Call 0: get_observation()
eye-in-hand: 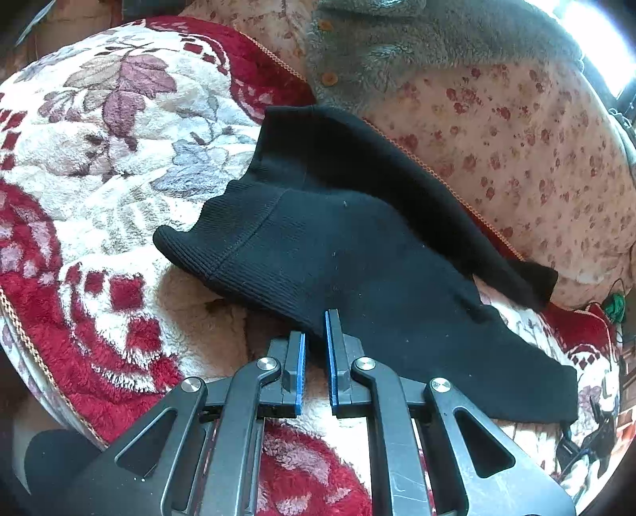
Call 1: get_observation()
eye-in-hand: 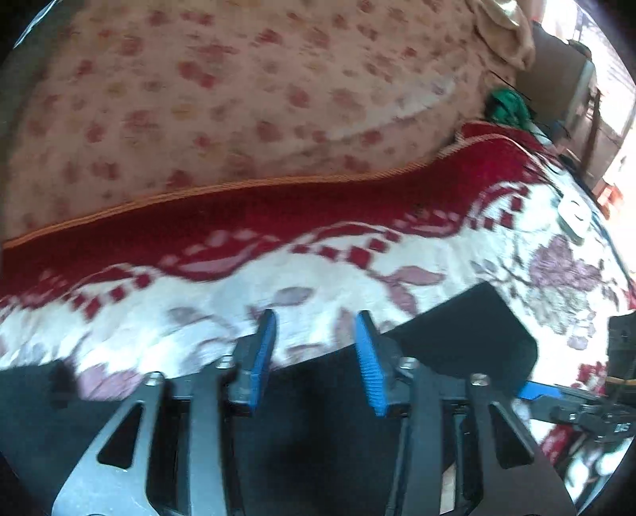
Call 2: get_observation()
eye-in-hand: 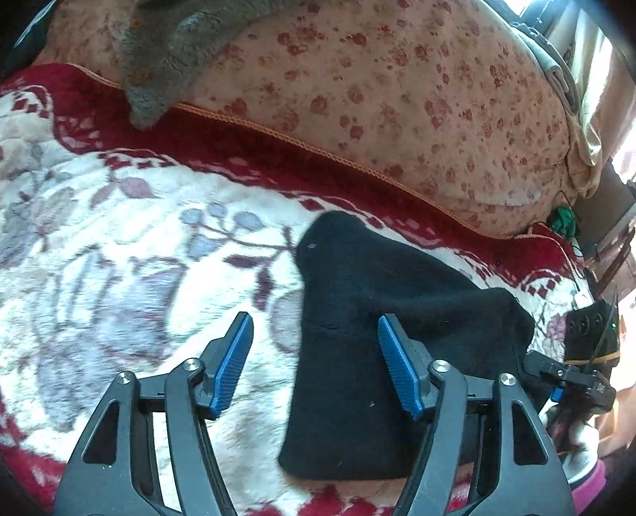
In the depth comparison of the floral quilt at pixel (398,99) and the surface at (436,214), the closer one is the floral quilt at pixel (398,99).
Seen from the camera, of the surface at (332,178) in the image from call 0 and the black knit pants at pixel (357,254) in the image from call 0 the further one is the surface at (332,178) in the image from call 0.
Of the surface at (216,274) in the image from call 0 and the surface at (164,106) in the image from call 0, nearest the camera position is the surface at (216,274) in the image from call 0.
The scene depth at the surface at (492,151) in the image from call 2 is 38.5 centimetres.
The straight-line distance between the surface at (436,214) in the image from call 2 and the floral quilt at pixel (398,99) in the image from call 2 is 21.3 centimetres.
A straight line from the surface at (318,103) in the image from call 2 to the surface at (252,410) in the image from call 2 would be 36.3 centimetres long.
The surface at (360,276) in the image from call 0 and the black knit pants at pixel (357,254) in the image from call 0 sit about 1.6 centimetres from each other.
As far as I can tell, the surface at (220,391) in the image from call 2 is 7.0 centimetres from the camera.
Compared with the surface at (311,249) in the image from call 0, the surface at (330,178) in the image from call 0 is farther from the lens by 9.3 centimetres.
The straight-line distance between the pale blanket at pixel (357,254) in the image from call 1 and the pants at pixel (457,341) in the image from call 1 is 12.9 centimetres.
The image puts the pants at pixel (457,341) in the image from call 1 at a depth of 15.9 centimetres.
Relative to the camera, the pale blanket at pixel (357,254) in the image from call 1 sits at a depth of 24.5 centimetres.
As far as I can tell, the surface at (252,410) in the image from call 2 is 11.8 centimetres from the camera.
